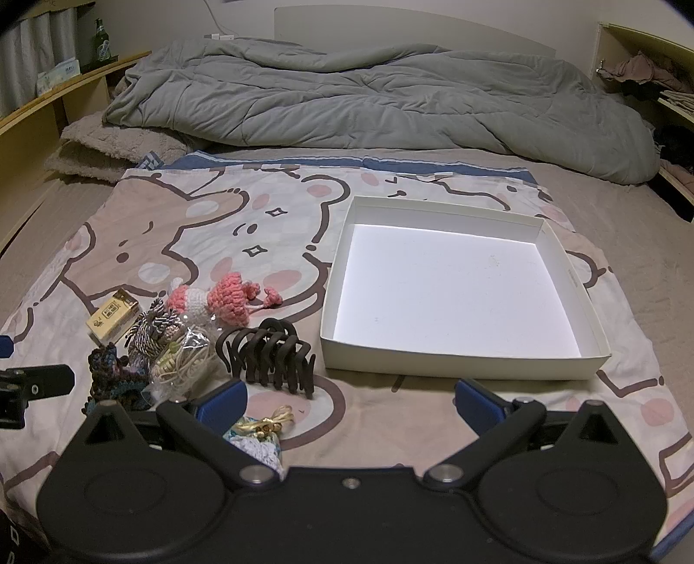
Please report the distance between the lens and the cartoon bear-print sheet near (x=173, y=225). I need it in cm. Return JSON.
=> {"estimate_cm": 49.5}
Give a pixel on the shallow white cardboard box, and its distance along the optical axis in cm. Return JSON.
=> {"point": [455, 286], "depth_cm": 40.1}
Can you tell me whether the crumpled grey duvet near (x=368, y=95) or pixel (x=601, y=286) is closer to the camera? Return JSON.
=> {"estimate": "pixel (x=601, y=286)"}
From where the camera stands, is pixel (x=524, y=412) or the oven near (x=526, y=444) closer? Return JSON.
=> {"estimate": null}
